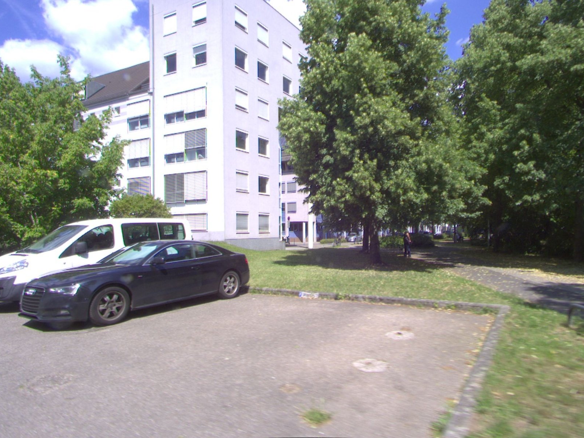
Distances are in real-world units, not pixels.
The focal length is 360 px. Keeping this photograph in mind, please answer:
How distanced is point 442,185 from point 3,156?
721 inches

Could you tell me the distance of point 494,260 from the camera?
16703 millimetres

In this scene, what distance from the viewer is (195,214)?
2772cm

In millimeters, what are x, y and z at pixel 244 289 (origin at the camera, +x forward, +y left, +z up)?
(9254, 1215, -1753)

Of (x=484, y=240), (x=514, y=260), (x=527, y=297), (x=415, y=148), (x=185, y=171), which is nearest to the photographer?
(x=527, y=297)

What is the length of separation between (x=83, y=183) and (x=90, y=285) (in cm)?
1130

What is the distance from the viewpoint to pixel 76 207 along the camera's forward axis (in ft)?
51.7

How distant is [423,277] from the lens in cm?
1119

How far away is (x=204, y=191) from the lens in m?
27.3

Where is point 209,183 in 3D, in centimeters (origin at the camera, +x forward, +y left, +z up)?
(2717, 618, 255)

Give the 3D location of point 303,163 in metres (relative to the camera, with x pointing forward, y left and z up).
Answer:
(14.08, -0.44, 2.10)

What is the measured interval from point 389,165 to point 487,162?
4487mm

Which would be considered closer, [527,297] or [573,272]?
[527,297]

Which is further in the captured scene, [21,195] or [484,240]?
[484,240]

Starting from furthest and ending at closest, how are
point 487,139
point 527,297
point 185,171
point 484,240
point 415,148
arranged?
point 484,240, point 185,171, point 487,139, point 415,148, point 527,297

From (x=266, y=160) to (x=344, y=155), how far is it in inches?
747

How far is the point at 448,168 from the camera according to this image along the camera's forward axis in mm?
10886

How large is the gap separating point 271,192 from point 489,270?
20.7 m

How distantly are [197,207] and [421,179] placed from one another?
1966cm

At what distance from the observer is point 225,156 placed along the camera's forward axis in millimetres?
26649

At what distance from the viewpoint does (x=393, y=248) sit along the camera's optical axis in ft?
91.7

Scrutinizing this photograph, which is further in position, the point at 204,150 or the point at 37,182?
the point at 204,150

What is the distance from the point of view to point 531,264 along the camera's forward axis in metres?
14.4
